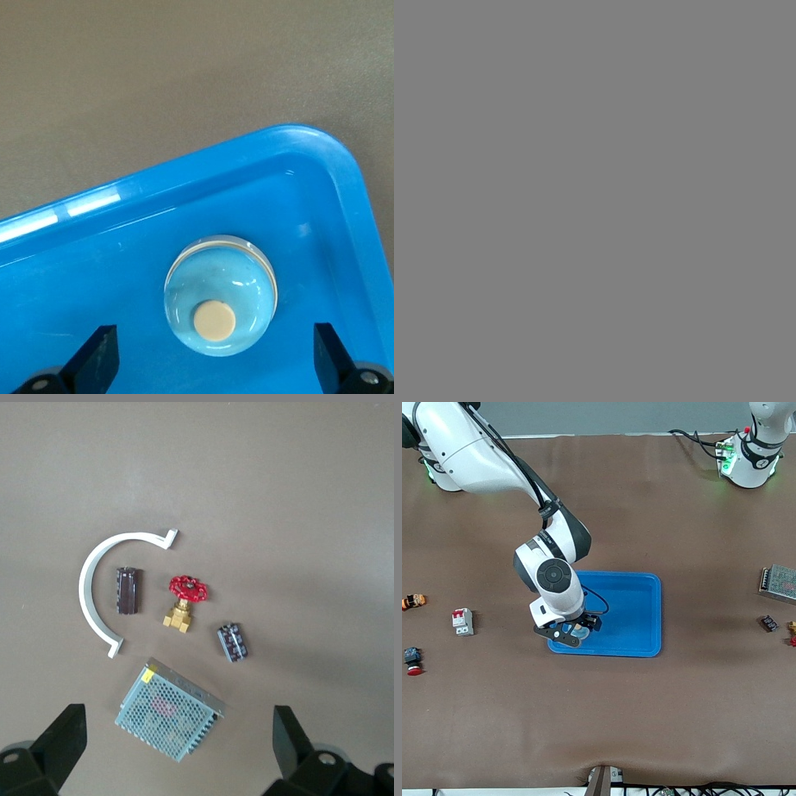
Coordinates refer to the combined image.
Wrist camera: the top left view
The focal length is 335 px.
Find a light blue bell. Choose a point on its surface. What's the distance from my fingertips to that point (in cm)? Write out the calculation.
Where the fingertips would meet: pixel (215, 329), depth: about 16.4 cm
Light blue bell: pixel (221, 296), depth: about 16.1 cm
Ahead = object depth - fingertip depth = 16.1 - 16.4 = -0.3 cm
Right of the fingertips: about 0.3 cm
Down from the fingertips: about -1.7 cm
Distance = sqrt(ahead^2 + right^2 + down^2) = sqrt((-0.3)^2 + 0.3^2 + (-1.7)^2) = 1.8 cm
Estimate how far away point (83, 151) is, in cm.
19.4
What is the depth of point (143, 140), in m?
0.192
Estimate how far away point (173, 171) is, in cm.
16.1
